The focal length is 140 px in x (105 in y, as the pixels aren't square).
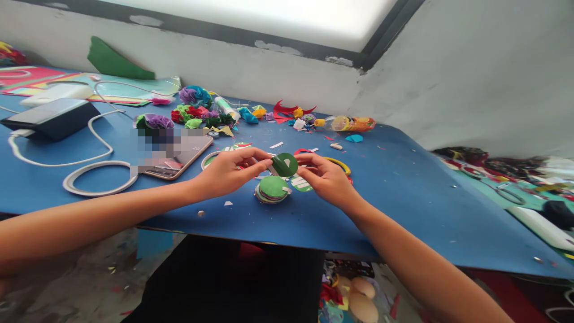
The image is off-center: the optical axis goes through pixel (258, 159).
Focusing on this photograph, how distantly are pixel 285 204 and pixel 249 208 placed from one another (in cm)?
6.6

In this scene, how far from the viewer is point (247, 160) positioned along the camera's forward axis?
0.222m

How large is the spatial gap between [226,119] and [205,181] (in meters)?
0.255

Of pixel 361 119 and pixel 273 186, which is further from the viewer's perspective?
pixel 361 119

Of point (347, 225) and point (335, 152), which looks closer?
point (347, 225)

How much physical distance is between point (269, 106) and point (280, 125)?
0.565ft

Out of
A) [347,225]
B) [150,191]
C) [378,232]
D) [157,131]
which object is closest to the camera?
[150,191]

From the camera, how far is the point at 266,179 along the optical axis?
0.823ft

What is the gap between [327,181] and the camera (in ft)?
0.642

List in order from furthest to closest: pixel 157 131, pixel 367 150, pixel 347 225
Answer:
pixel 367 150 > pixel 157 131 > pixel 347 225

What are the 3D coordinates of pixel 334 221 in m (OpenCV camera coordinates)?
(0.126, 0.136, 0.236)

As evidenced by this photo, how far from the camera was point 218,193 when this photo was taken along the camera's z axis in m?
0.176

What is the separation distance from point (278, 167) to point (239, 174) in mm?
60

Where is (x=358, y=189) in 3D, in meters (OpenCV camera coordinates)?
(0.210, 0.081, 0.299)

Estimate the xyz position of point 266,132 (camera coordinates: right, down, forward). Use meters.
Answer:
(0.021, -0.106, 0.416)

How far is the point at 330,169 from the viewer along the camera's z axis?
0.667 feet

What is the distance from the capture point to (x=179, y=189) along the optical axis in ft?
0.547

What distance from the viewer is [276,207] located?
24.7 cm

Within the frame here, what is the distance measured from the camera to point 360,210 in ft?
0.619

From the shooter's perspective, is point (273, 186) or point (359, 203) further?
point (273, 186)

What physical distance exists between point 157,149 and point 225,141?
0.180 metres

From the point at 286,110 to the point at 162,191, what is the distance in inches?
20.43

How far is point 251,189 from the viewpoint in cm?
26.7
